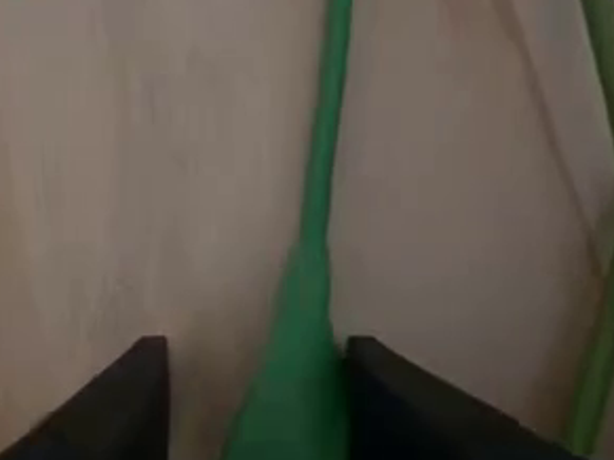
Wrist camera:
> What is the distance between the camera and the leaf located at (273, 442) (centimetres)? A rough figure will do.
About 10 cm.
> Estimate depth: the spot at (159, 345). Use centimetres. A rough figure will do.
About 10 cm.
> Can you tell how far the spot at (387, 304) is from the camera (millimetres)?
About 107 mm from the camera.
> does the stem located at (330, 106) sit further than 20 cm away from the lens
nope
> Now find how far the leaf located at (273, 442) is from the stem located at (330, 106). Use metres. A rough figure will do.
About 0.05 m.
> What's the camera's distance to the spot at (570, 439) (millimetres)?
105 mm.
